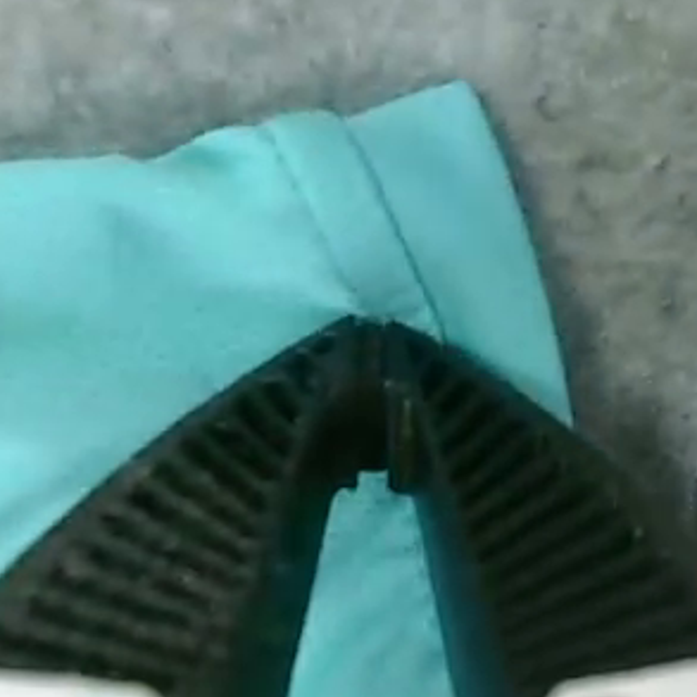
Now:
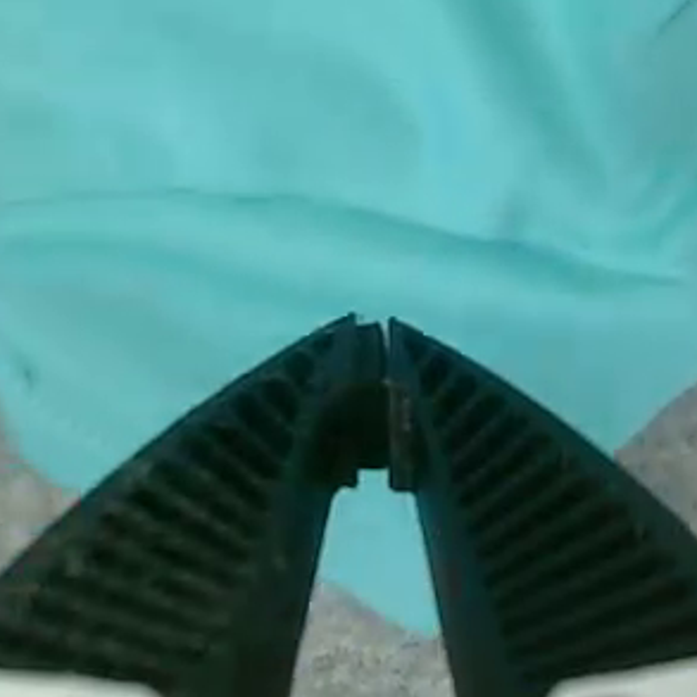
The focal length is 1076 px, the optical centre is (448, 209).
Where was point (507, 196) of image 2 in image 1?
out of view
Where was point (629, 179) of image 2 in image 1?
out of view
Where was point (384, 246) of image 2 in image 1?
out of view
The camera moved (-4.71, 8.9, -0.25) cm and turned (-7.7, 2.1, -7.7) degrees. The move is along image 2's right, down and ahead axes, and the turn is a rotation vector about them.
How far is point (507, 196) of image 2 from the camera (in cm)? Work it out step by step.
Match in image 1: out of view, so can't triangulate
Depth ≈ 17.5 cm
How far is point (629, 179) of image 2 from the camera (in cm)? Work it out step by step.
Match in image 1: out of view, so can't triangulate
Depth ≈ 17.2 cm
